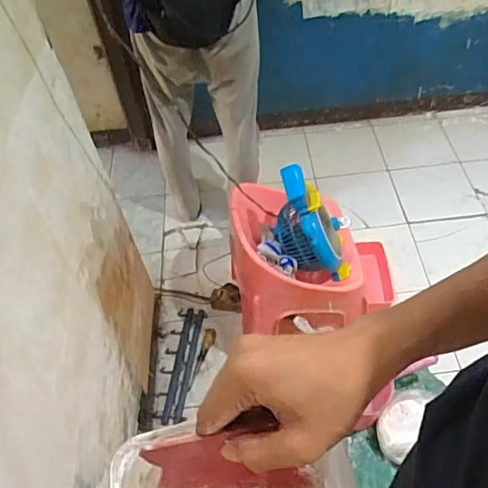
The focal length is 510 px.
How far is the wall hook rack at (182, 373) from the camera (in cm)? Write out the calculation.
Edges: (197, 310), (169, 424)
Real span ≈ 36.7 cm
Span in the image = √((197 - 169)² + (424 - 310)²) = 117 px
Depth = focal length × real span / span in the image = 510 × 36.7 / 117 = 160.0 cm
